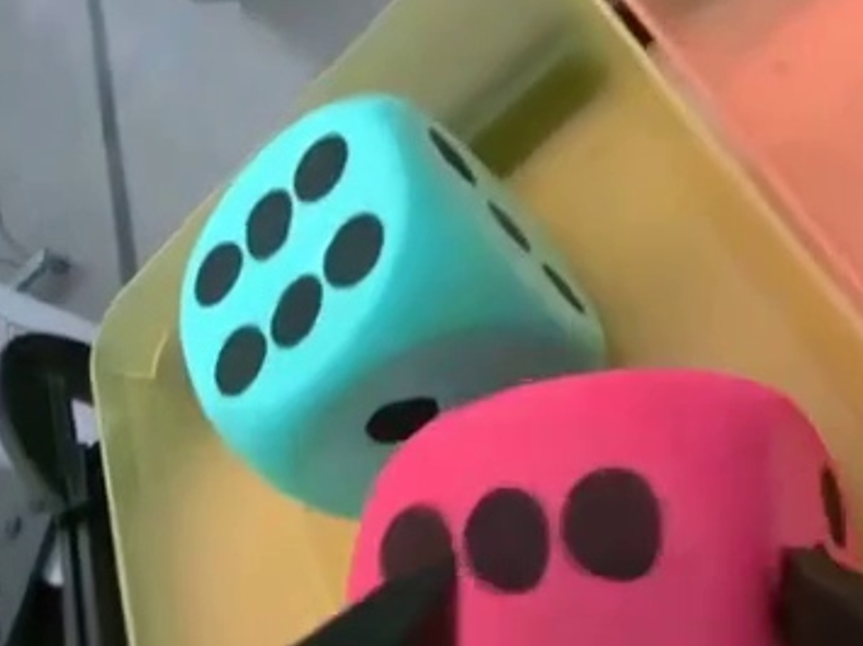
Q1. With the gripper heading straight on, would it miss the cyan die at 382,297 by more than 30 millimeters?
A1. yes

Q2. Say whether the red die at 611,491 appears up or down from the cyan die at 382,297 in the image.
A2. down

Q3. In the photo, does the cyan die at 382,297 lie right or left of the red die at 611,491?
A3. left

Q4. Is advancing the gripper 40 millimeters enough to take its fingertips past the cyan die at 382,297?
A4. no

